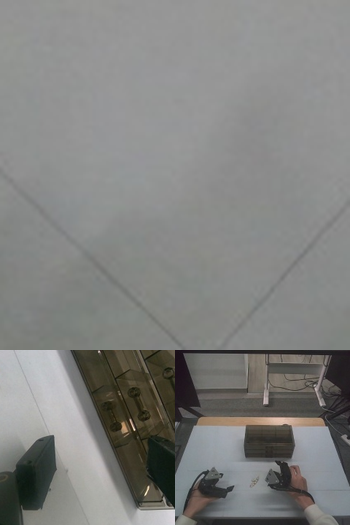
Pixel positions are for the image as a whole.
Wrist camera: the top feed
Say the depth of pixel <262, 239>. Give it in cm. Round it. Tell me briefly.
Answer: Along the camera's viewing axis, pixel <262, 239> is 14 cm out.
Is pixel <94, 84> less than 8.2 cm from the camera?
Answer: no
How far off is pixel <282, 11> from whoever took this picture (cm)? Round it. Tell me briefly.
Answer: The z-distance from the camera to pixel <282, 11> is 16 cm.
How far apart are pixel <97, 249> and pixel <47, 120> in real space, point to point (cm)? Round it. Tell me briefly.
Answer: Pixel <47, 120> lies at a distance from pixel <97, 249> of about 3 cm.
